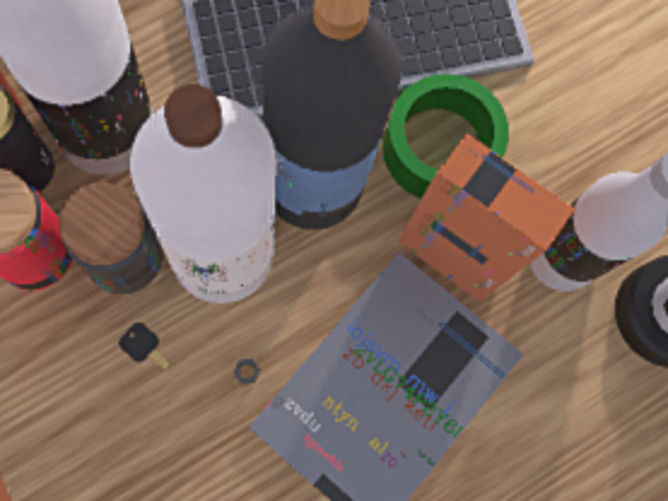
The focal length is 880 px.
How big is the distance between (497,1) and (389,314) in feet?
1.013

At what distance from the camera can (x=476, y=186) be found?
1.928 feet

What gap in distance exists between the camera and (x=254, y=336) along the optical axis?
737mm

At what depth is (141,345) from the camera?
72.4 cm

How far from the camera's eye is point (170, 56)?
792mm

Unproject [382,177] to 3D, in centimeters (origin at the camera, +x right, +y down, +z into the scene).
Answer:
(4.2, -6.5, 77.9)

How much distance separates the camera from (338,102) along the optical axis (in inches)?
20.53

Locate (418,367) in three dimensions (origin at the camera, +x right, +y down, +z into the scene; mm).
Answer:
(68, 96, 728)

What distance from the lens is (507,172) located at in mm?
592

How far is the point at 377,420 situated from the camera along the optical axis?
715 millimetres

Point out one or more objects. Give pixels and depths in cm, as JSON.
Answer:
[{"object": "jar", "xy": [112, 237], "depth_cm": 62.9}, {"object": "box", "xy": [483, 220], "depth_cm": 60.5}, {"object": "book", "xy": [387, 393], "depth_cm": 72.1}]

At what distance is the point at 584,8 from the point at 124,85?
0.449 m

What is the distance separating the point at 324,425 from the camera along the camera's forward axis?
71.1 centimetres
